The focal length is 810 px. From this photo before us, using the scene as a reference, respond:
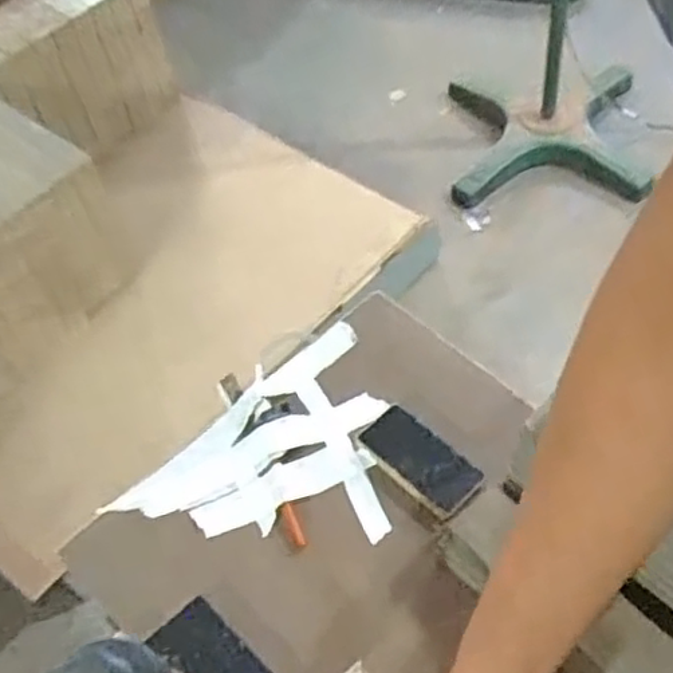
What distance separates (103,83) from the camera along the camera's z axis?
6.699 ft

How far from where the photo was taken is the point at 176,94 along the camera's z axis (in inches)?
87.47

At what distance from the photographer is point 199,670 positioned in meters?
0.589

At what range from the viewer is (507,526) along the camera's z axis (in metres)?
0.616

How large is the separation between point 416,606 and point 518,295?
4.350ft

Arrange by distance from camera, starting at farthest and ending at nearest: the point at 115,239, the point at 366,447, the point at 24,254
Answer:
the point at 115,239 > the point at 24,254 > the point at 366,447

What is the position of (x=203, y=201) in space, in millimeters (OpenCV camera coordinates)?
(-279, -279, 1845)

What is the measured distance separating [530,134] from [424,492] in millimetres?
1858

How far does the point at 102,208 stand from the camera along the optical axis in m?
1.672

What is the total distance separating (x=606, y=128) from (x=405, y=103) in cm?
60.1

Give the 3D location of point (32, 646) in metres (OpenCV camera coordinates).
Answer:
(-0.586, 0.602, 1.562)

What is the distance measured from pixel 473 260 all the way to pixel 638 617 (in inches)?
58.48

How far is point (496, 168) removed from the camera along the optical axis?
2274mm

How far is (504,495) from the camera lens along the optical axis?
0.621m

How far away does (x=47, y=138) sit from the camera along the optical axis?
1.758 metres

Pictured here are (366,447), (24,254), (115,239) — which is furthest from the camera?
(115,239)

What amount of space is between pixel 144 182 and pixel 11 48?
378mm

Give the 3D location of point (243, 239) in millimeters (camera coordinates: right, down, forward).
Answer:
(-190, -196, 1786)

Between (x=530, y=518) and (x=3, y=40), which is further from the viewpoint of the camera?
(x=3, y=40)

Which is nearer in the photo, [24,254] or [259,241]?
[24,254]

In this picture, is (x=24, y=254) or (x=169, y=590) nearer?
(x=169, y=590)

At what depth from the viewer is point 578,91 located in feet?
8.032
